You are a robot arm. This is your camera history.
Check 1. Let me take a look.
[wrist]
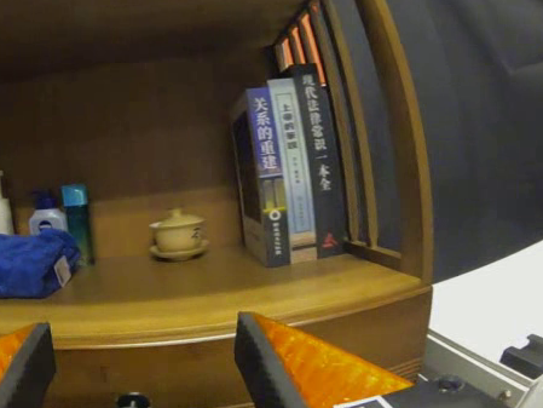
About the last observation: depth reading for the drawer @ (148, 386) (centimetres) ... 29
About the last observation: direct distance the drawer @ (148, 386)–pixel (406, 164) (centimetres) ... 32
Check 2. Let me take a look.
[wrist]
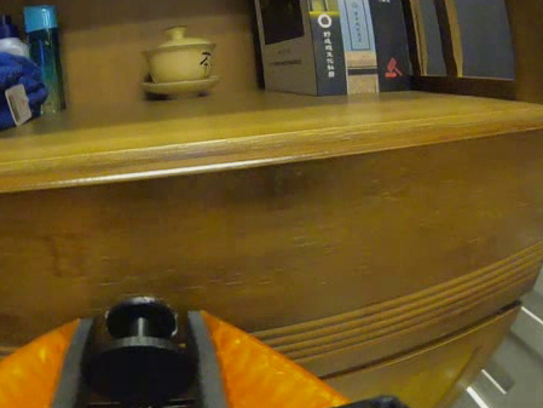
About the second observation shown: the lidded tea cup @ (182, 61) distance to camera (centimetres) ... 37
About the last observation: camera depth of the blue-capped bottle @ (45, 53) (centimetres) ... 35
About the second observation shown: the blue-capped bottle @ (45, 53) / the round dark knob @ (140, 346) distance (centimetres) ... 40
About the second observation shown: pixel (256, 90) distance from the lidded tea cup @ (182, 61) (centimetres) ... 14
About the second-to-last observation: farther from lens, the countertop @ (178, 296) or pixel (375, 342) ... countertop @ (178, 296)
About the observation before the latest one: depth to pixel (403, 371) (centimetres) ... 35
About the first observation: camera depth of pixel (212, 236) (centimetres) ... 67
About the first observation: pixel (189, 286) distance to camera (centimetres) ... 43
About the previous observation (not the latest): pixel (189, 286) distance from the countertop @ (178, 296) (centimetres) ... 4
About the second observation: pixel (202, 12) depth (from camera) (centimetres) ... 45
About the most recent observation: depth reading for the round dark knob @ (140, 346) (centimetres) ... 11
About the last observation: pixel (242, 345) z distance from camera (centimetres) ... 12
